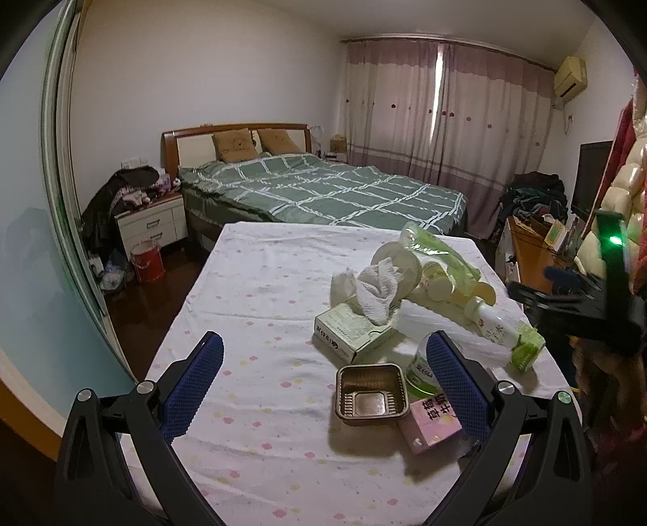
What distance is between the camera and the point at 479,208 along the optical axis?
258.0cm

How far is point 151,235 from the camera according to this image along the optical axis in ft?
5.236

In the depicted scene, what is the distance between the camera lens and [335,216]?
4.060ft

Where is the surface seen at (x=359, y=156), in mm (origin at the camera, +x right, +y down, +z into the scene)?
(552, -1589, 3322)

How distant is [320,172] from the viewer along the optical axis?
221.6cm

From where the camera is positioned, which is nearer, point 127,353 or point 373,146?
point 127,353

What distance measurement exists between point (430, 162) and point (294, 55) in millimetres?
2244

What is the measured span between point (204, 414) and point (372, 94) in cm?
378.3

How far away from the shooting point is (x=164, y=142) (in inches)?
65.63

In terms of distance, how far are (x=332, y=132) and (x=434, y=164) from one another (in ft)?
5.366

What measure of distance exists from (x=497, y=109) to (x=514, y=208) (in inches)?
53.72

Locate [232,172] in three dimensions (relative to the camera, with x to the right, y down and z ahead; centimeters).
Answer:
(-73.8, -79.2, 188.6)

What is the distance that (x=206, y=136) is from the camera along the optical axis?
77.03 inches

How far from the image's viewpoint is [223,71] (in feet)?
5.857

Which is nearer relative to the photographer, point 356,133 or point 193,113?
point 193,113

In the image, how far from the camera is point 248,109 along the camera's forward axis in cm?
224.3

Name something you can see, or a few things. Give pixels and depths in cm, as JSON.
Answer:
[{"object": "worktop", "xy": [251, 323], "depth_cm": 33.3}]

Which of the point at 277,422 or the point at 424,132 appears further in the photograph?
the point at 424,132
